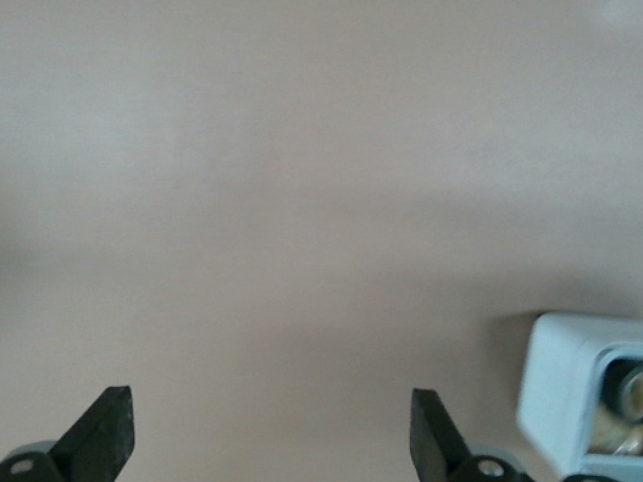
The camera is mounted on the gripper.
Q: What's the camera depth reading for point column 403, row 93 (cm)?
A: 49.4 centimeters
Q: How far off is point column 544, row 431 from whoever took this picture (cm)?
A: 50.0 centimeters
Q: Camera distance of point column 419, row 360 (cm)?
A: 54.3 centimeters
